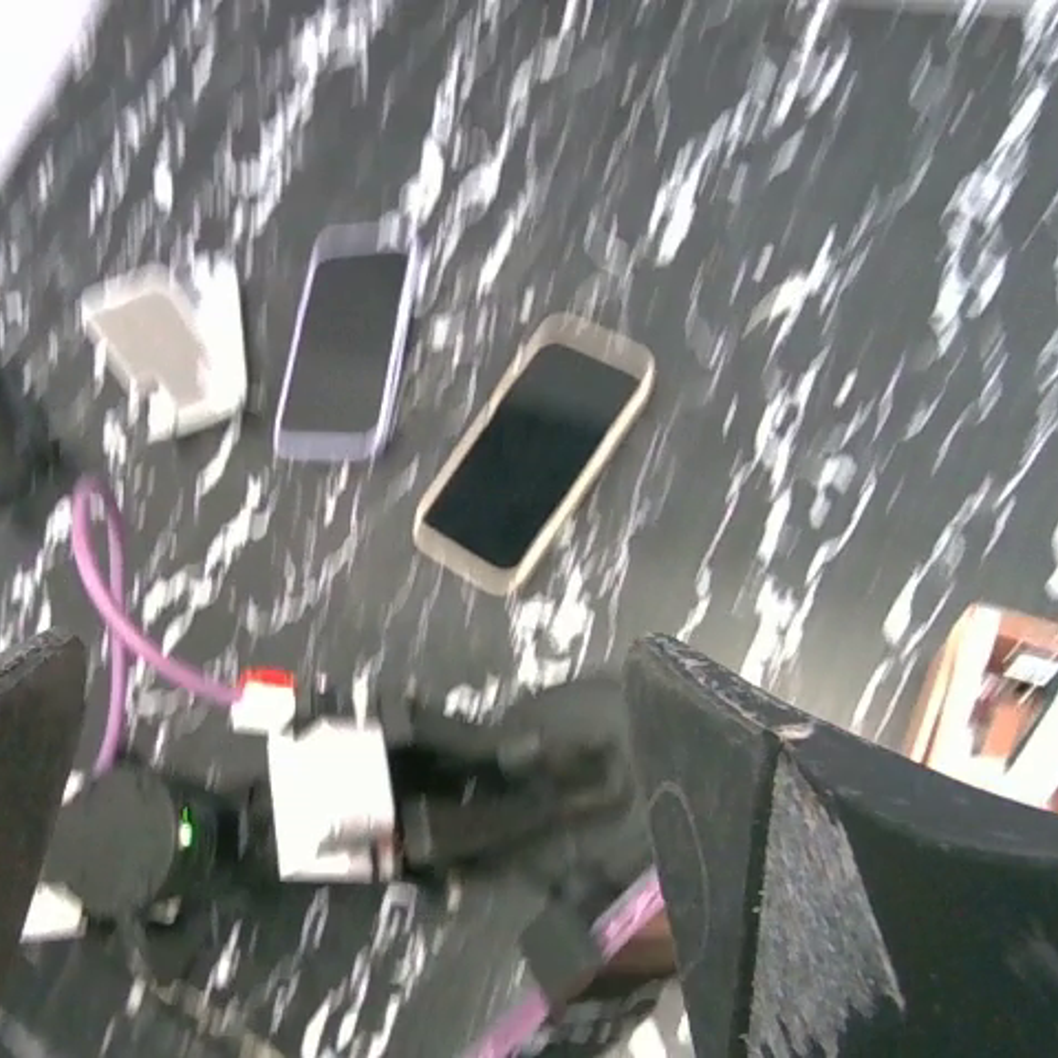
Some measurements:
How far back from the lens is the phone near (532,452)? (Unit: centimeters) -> 54.7 centimeters
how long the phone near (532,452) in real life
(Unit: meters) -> 0.167 meters
